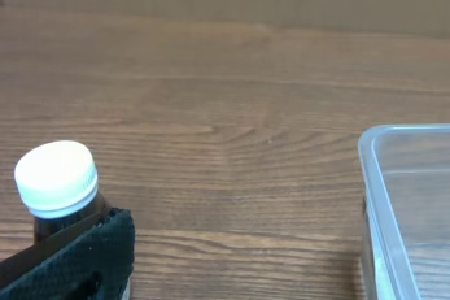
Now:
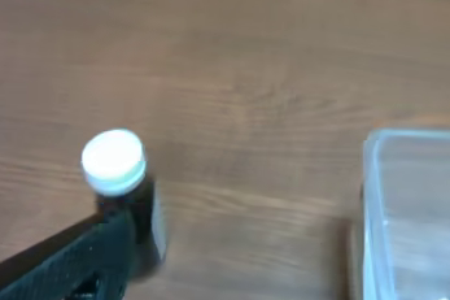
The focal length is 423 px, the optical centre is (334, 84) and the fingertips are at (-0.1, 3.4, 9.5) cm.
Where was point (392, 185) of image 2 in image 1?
[398, 196]
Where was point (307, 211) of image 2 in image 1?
[302, 248]
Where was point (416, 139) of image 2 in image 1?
[417, 134]
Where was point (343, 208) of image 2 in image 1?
[344, 241]
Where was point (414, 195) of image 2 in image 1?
[425, 210]
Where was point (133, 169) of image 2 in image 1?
[80, 184]
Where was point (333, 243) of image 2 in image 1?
[338, 280]
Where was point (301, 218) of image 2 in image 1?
[296, 257]
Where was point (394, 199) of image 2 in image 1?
[404, 216]
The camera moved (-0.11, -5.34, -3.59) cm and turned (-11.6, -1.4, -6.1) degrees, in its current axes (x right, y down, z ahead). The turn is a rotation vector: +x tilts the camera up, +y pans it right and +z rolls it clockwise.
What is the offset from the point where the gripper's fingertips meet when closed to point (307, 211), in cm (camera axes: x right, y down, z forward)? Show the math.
Same point in image 1: (302, 248)
Lens distortion: small
With the camera's turn undone = (302, 248) rotated by (11.6, 1.4, 6.1) degrees = (302, 152)
Shift in y = 152 - 211 = -59 px
Pixels from centre = 152 - 84 = 68 px
Depth = (focal length * move down - pixels from centre * move ahead) / shift = (423 * (-5.34) - 68 * (-3.59)) / (-59) = (-2258.82 - (-244.12)) / (-59) = -2014.7 / (-59) = 34.1 cm
Right of the camera = (x - centre x) * depth / focal length = (307 - 334) * 34.1 / 423 = -2.2 cm
Down from the camera = (y - centre y) * depth / focal length = (211 - 84) * 34.1 / 423 = 10.2 cm
From the fingertips = (right, down, depth) - fingertips = (-2.2, 10.2, 34.1) - (-0.1, 3.4, 9.5) = (-2.1, 6.8, 24.6) cm
Is that point where the fingertips would close? no
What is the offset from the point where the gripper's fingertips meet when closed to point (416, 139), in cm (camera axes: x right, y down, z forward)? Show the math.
Same point in image 1: (417, 134)
Lens distortion: small
With the camera's turn undone = (417, 134) rotated by (11.6, 1.4, 6.1) degrees = (426, 57)
Shift in y = 57 - 139 = -82 px
Pixels from centre = 57 - 84 = -27 px
Depth = (focal length * move down - pixels from centre * move ahead) / shift = (423 * (-5.34) - (-27) * (-3.59)) / (-82) = (-2258.82 - 96.93) / (-82) = -2355.75 / (-82) = 28.7 cm
Right of the camera = (x - centre x) * depth / focal length = (416 - 334) * 28.7 / 423 = 5.6 cm
Down from the camera = (y - centre y) * depth / focal length = (139 - 84) * 28.7 / 423 = 3.7 cm
From the fingertips = (right, down, depth) - fingertips = (5.6, 3.7, 28.7) - (-0.1, 3.4, 9.5) = (5.7, 0.3, 19.2) cm
Is that point where the fingertips would close? no
